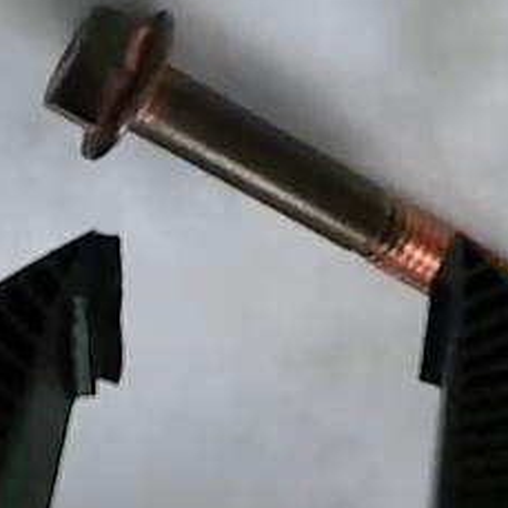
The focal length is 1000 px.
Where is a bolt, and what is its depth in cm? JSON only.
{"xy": [238, 149], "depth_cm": 13.4}
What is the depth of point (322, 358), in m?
0.162
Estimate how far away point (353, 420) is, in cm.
16.7
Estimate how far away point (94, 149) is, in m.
0.132
